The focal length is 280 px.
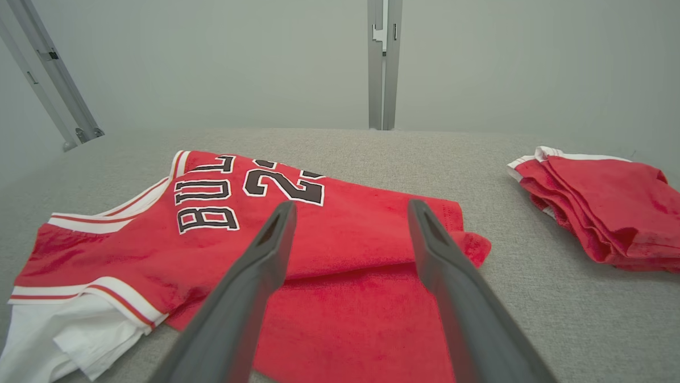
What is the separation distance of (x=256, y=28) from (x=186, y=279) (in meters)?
0.69

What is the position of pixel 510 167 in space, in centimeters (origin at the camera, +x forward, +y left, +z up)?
(33.1, -20.4, 2.9)

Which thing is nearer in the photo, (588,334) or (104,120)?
(588,334)

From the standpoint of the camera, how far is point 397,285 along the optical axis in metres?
0.22

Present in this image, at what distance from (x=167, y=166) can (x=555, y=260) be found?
1.631 feet

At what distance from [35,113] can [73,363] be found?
94.5cm

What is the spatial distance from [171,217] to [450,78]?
0.69m

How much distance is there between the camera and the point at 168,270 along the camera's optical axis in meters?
0.23

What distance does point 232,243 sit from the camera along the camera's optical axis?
0.24 meters

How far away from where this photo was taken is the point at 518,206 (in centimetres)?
30.7

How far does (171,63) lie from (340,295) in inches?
34.84

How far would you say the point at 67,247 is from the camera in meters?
0.27

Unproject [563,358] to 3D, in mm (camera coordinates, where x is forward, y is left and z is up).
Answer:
(193, -159, -119)

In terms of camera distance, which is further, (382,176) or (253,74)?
(253,74)

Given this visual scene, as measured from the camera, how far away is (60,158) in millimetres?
501

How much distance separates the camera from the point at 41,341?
198 mm

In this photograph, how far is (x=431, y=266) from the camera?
83mm

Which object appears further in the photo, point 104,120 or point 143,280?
point 104,120

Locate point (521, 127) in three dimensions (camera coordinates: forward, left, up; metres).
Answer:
(0.734, -0.483, 0.171)

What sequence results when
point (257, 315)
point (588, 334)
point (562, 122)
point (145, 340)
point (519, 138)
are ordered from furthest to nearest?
point (562, 122), point (519, 138), point (145, 340), point (588, 334), point (257, 315)

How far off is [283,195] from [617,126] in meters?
0.89

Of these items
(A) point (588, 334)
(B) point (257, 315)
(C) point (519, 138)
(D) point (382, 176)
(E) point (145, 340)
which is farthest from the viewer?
(C) point (519, 138)

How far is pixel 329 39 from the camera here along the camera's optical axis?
0.69 m
